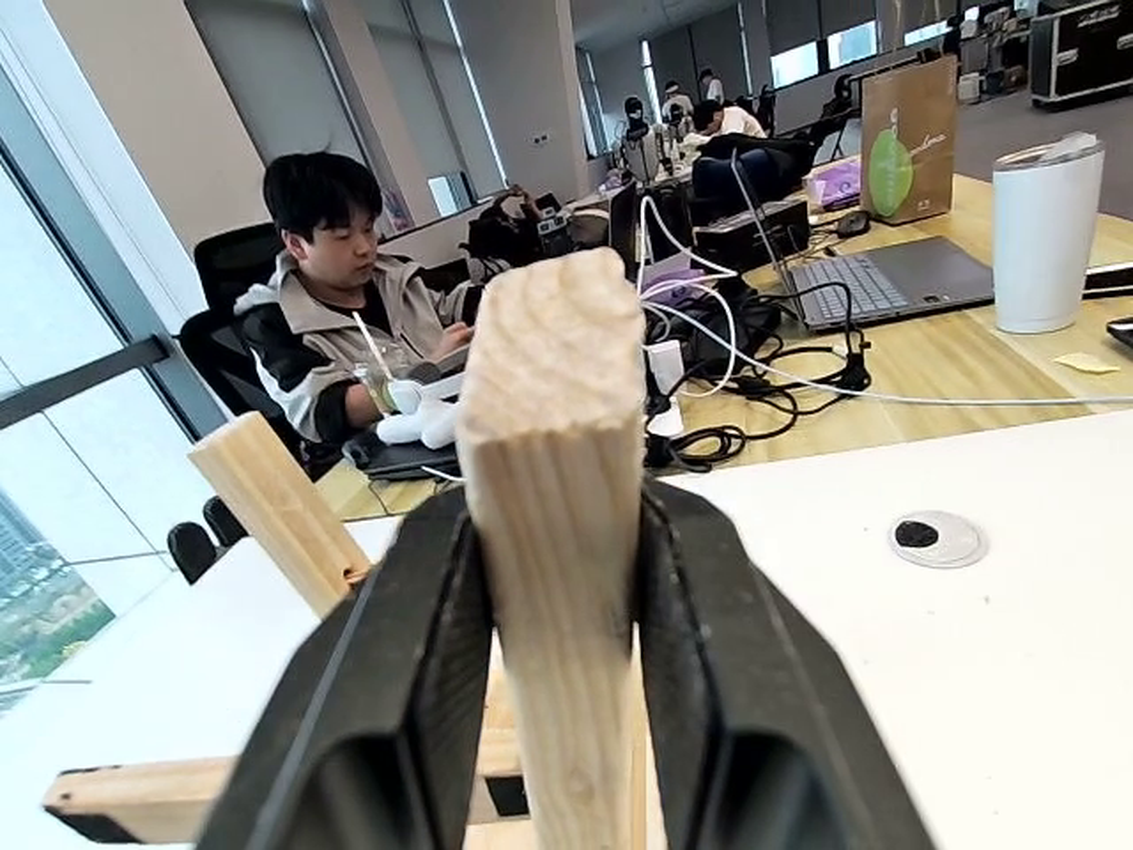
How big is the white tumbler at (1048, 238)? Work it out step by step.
True span ≈ 17.9 cm
Edges: (1048, 146), (1048, 330)
Apparent span = 330 − 146 = 184 px
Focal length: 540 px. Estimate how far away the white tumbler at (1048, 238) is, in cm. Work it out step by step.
Distance from the camera = focal length × true span / apparent span = 540 × 17.9 / 184 = 52.5 cm
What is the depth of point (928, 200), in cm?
104.2
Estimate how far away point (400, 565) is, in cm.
7.0
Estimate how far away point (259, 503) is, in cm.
25.4
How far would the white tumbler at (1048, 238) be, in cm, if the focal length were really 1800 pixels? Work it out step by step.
Distance from the camera = focal length × true span / apparent span = 1800 × 17.9 / 184 = 175.1 cm
